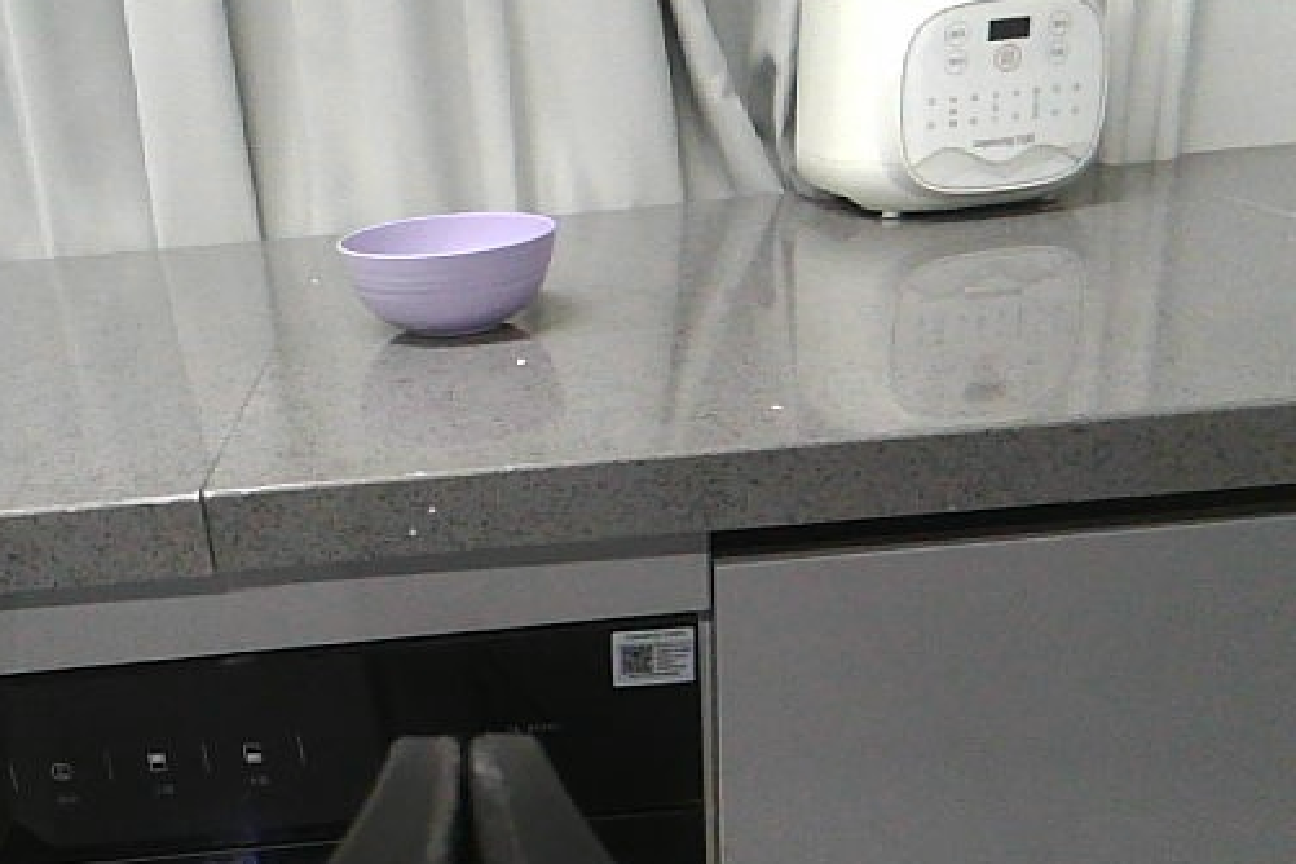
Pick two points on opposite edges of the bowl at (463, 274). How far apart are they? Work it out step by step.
Physical span ≈ 11.3 cm
Edge pixels: (350, 274), (544, 274)
Apparent span = 544 − 350 = 194 px
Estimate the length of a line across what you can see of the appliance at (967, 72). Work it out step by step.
Physical span ≈ 22.5 cm
Edge pixels: (798, 72), (1105, 72)
Apparent span = 1105 − 798 = 307 px
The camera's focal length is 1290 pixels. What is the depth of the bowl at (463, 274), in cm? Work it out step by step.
Distance from the camera = focal length × physical span ÷ apparent span = 1290 × 11.3 ÷ 194 = 75.1 cm
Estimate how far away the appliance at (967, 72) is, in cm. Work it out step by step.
Distance from the camera = focal length × physical span ÷ apparent span = 1290 × 22.5 ÷ 307 = 94.5 cm
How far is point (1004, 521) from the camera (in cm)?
59.6
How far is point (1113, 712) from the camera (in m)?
0.628
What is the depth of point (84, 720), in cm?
62.9
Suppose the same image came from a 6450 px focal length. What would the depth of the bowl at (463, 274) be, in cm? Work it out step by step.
Distance from the camera = focal length × physical span ÷ apparent span = 6450 × 11.3 ÷ 194 = 375.7 cm
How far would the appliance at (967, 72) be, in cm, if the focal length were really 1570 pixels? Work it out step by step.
Distance from the camera = focal length × physical span ÷ apparent span = 1570 × 22.5 ÷ 307 = 115.1 cm
